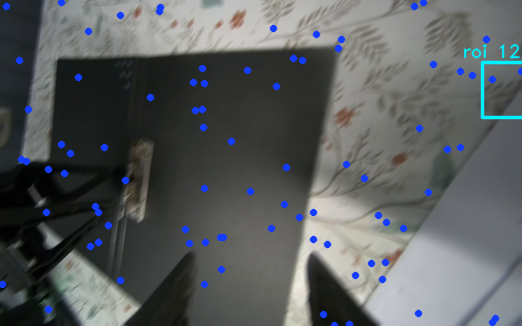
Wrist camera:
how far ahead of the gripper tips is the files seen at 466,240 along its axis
About 0.7 in.
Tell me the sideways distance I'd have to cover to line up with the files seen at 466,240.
5.4 in right.
